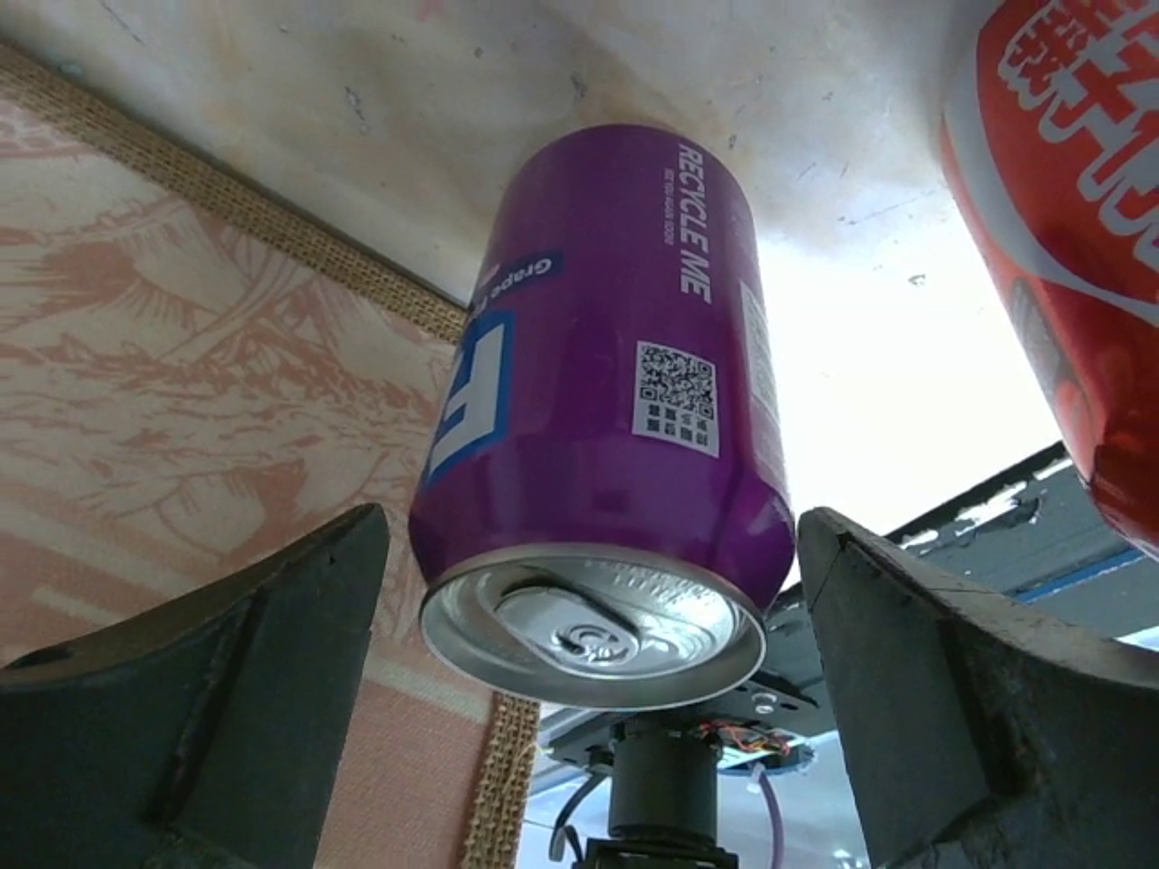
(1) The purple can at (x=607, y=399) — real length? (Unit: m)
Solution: About 0.119 m.
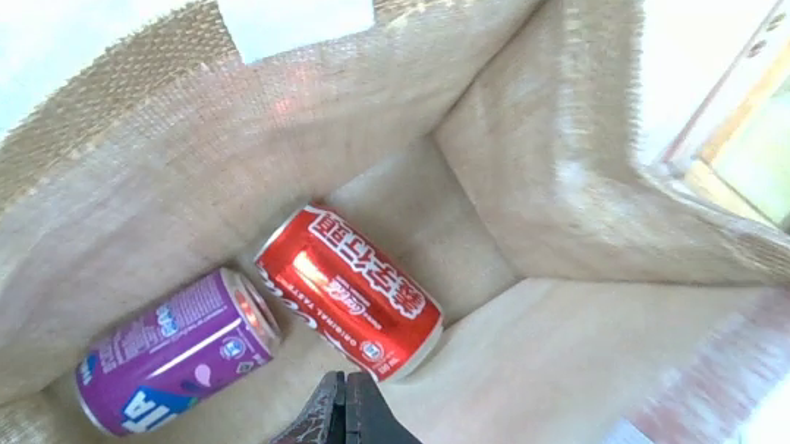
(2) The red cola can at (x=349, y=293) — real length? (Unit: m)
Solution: About 0.114 m.
